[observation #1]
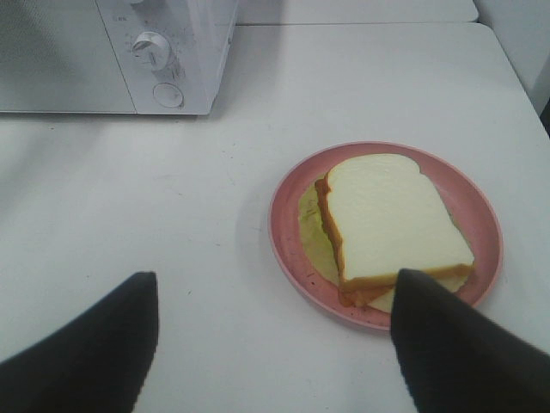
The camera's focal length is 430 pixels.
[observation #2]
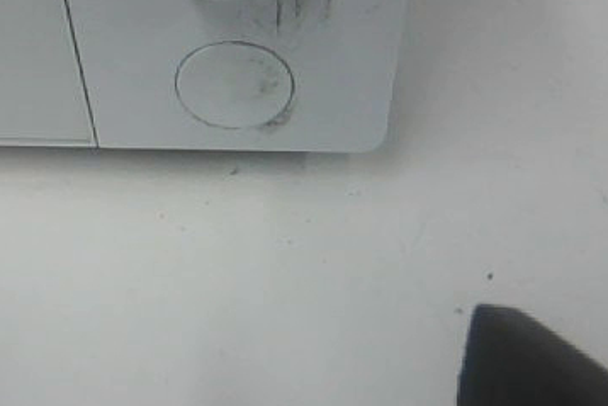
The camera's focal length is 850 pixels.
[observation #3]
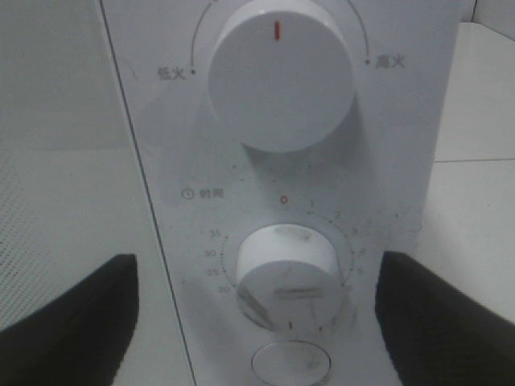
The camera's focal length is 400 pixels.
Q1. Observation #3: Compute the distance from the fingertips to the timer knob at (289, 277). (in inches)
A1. Distance is 0.6 in.

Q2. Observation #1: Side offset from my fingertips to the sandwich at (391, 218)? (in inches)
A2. 4.2 in to the right, more or less.

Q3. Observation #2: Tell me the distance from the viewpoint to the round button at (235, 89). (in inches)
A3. I'd estimate 10.0 in.

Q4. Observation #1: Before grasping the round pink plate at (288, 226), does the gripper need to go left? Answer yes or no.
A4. no

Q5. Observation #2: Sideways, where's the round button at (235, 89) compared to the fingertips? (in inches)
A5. That's 0.4 in to the right.

